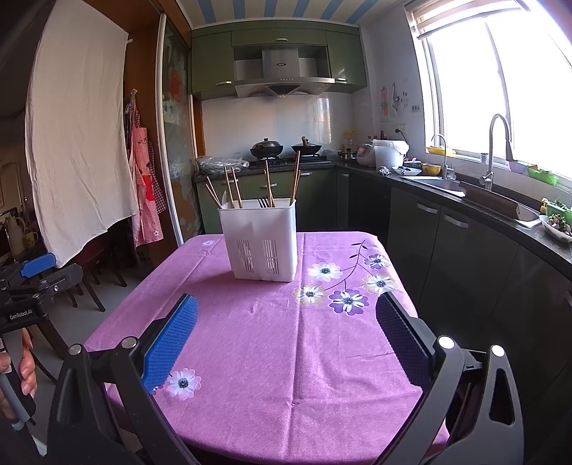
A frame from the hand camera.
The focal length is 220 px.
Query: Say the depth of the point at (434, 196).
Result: 0.76 m
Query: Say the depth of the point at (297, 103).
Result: 2.14 m
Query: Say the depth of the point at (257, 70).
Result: 1.89 m
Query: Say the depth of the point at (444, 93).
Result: 1.07 m
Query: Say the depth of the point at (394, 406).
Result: 0.18 m
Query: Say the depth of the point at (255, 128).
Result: 2.17 m
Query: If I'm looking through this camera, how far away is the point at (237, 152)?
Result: 2.23 m
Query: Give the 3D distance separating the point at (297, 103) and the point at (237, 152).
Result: 0.87 m
